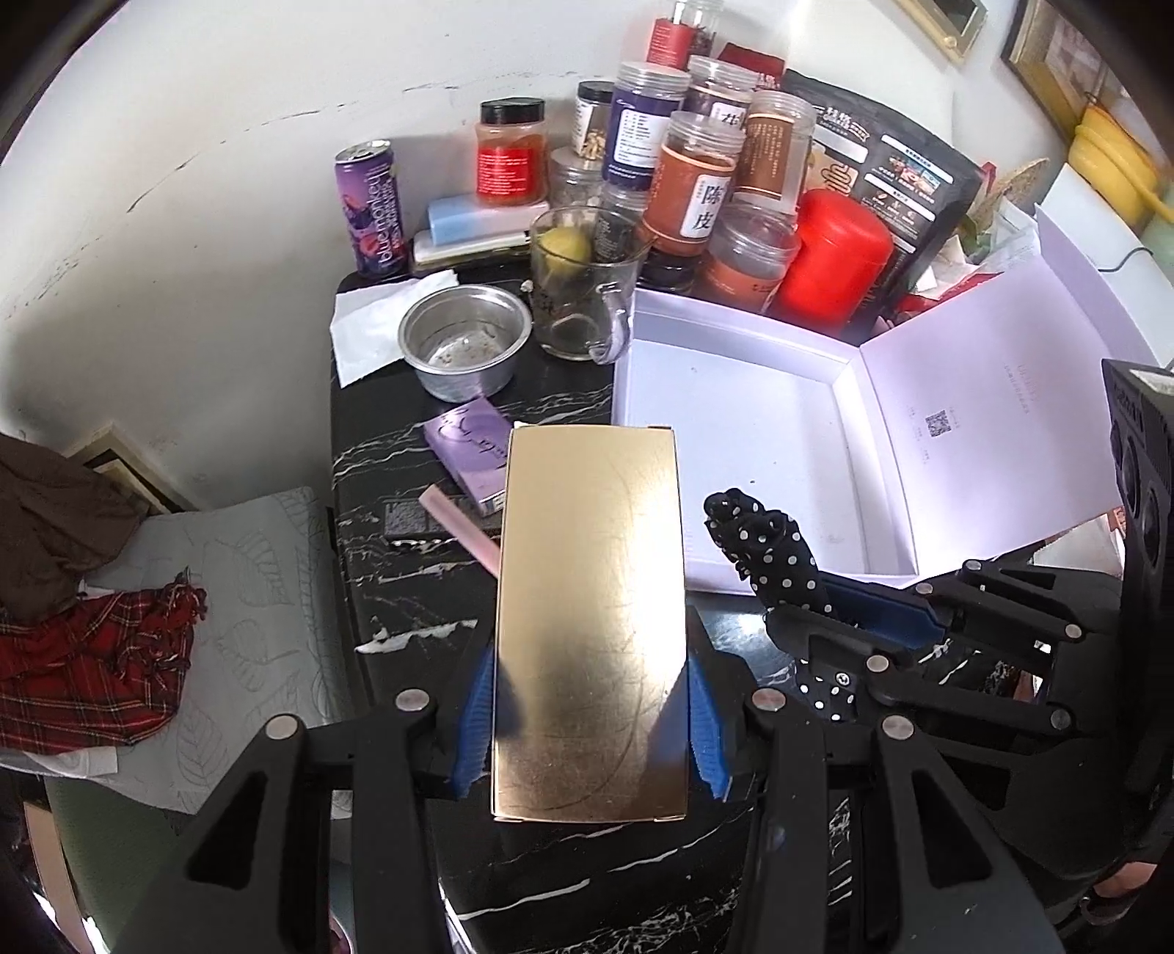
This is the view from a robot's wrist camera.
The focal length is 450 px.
[request] Tell me which of the steel bowl and the flat gold box near 591,588 sits nearer to the lens.
[reply] Looks like the flat gold box.
[request] What distance separates the red canister from the camera?
[reply] Somewhere near 32 centimetres.
[request] What's the 3D distance the open white box near 734,412 to the purple can near 371,210?
[reply] Straight line: 38 centimetres.
[request] how wide the flat gold box near 591,588 is?
[reply] 4 centimetres wide.
[request] So how far away from us is the open white box near 734,412 in this picture?
[reply] I'd estimate 36 centimetres.
[request] What's the z-distance of the purple can from the camera?
[reply] Estimated at 32 centimetres.
